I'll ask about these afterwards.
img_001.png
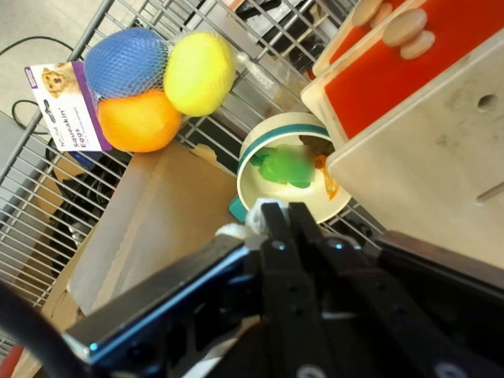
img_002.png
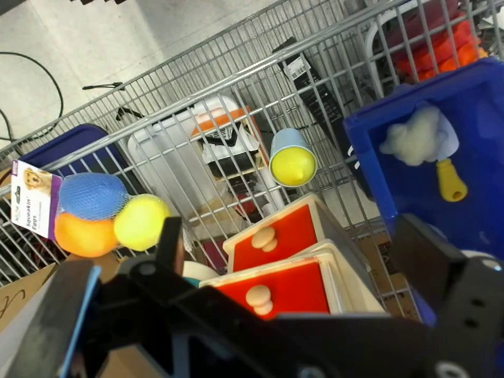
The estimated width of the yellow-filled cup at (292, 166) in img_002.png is 46 mm.
